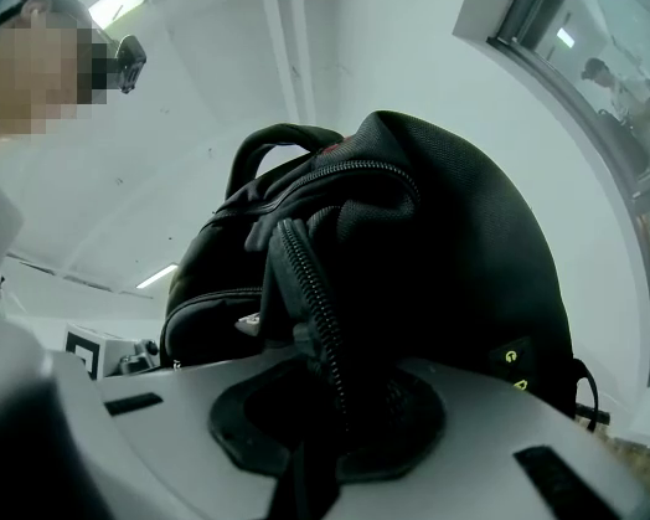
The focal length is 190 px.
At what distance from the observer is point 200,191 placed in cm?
244.9

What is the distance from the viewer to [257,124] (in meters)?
1.899

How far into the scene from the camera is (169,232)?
2823 millimetres

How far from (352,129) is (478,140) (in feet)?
4.121

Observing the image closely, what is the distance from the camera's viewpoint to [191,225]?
2.961 m

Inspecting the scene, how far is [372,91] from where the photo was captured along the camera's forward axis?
0.972 metres

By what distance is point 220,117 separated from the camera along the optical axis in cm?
162.0

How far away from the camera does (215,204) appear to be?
2.825 meters

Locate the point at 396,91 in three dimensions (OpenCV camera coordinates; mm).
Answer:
(393, -962, 798)

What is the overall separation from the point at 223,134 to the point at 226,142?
11.2cm

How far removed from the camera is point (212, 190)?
2.544 metres

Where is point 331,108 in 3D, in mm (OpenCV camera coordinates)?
(53, -1598, 1651)

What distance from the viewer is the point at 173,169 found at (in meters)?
1.904

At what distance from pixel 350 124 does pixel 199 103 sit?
1589 mm

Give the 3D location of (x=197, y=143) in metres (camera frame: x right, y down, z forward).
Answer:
(-1.519, -1.359, 1.772)
